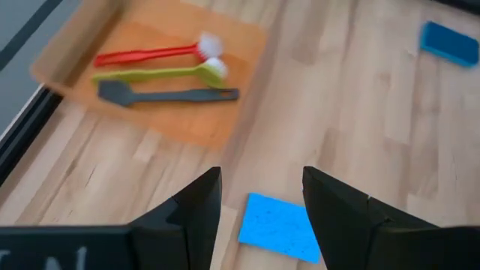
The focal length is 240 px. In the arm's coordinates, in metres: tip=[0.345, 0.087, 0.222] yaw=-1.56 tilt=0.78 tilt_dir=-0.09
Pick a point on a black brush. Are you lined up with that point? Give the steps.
Black brush: at (169, 94)
Going straight down, the gripper lands at: (234, 223)
Offset right in the picture ≈ -0.099 m
Offset up in the picture ≈ 0.177 m
Picture right, in the arm's axes = (cos(yaw), sin(yaw)) = (cos(-1.56), sin(-1.56)) = (0.011, -1.000)
Picture up, in the arm's axes = (-sin(yaw), cos(yaw)) = (1.000, 0.011)
Move = offset right × picture right + offset up × picture up = -0.099 × (0.011, -1.000) + 0.177 × (1.000, 0.011) = (0.176, 0.101) m
New position = tip + move = (0.345, 0.087) + (0.176, 0.101) = (0.521, 0.188) m
Distance to move = √(0.176² + 0.101²) = 0.203 m
Lined up (within 0.02 m)? 0.203 ≥ 0.02, so no
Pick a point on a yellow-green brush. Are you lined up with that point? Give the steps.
Yellow-green brush: at (161, 73)
Going straight down, the gripper lands at: (234, 223)
Offset right in the picture ≈ -0.113 m
Offset up in the picture ≈ 0.209 m
Picture right, in the arm's axes = (cos(yaw), sin(yaw)) = (cos(-1.56), sin(-1.56)) = (0.011, -1.000)
Picture up, in the arm's axes = (-sin(yaw), cos(yaw)) = (1.000, 0.011)
Move = offset right × picture right + offset up × picture up = -0.113 × (0.011, -1.000) + 0.209 × (1.000, 0.011) = (0.208, 0.115) m
New position = tip + move = (0.345, 0.087) + (0.208, 0.115) = (0.553, 0.202) m
Distance to move = √(0.208² + 0.115²) = 0.238 m
Lined up (within 0.02 m)? 0.238 ≥ 0.02, so no
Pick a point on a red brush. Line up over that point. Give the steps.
Red brush: at (157, 53)
Going straight down, the gripper lands at: (234, 223)
Offset right in the picture ≈ -0.121 m
Offset up in the picture ≈ 0.241 m
Picture right, in the arm's axes = (cos(yaw), sin(yaw)) = (cos(-1.56), sin(-1.56)) = (0.011, -1.000)
Picture up, in the arm's axes = (-sin(yaw), cos(yaw)) = (1.000, 0.011)
Move = offset right × picture right + offset up × picture up = -0.121 × (0.011, -1.000) + 0.241 × (1.000, 0.011) = (0.240, 0.124) m
New position = tip + move = (0.345, 0.087) + (0.240, 0.124) = (0.585, 0.211) m
Distance to move = √(0.240² + 0.124²) = 0.270 m
Lined up before the move (within 0.02 m)? 0.270 ≥ 0.02, so no
